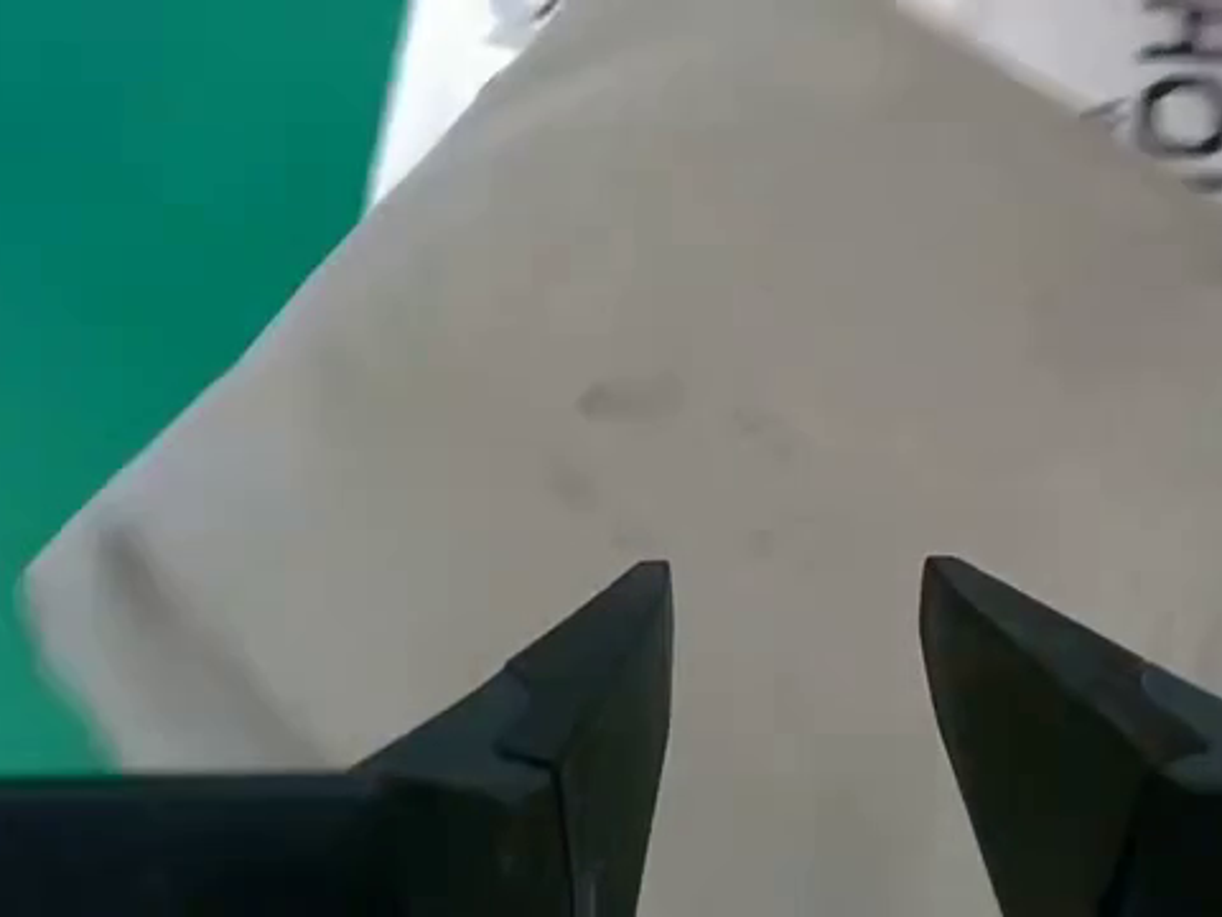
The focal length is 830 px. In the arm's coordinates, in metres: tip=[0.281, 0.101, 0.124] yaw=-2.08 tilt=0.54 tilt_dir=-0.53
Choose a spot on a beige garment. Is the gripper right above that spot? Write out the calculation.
Beige garment: pixel (785, 334)
Spot straight below the gripper: (777, 604)
Error right in the picture ≈ 0.002 m
Error up in the picture ≈ 0.068 m
Picture right, in the arm's axes = (cos(yaw), sin(yaw)) = (cos(-2.08), sin(-2.08)) = (-0.487, -0.873)
Picture up, in the arm's axes = (-sin(yaw), cos(yaw)) = (0.873, -0.487)
Move = error right × picture right + error up × picture up = 0.002 × (-0.487, -0.873) + 0.068 × (0.873, -0.487) = (0.058, -0.035) m
Target = tip + move = (0.281, 0.101) + (0.058, -0.035) = (0.339, 0.066) m
Length of the move = √(0.058² + (-0.035)²) = 0.068 m
Lined up (within 0.02 m)? 0.068 ≥ 0.02, so no
